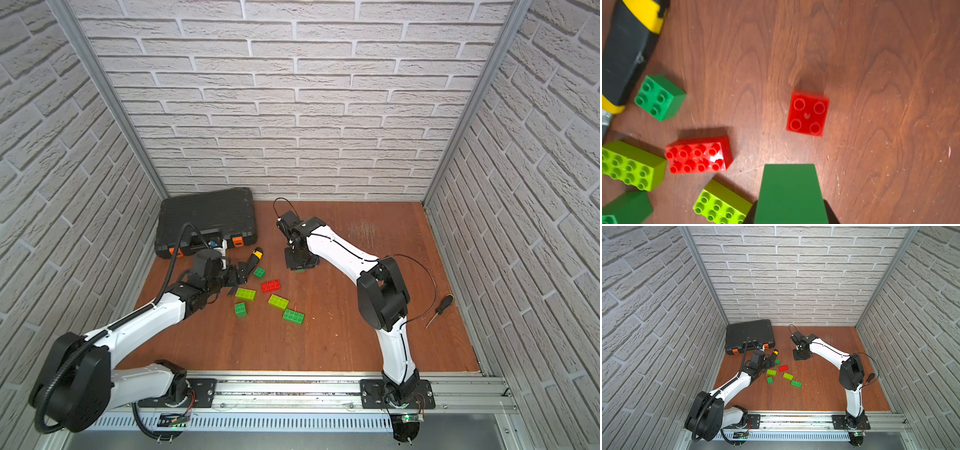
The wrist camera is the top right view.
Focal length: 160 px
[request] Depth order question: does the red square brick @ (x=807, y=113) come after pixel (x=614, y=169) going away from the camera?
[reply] no
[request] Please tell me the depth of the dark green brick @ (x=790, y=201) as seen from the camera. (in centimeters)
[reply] 7.3 centimeters
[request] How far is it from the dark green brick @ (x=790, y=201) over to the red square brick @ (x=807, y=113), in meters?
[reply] 0.077 meters
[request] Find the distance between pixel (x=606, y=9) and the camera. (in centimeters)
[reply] 17.6 centimeters
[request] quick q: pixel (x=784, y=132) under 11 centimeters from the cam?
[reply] no
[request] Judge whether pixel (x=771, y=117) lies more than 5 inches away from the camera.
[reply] yes
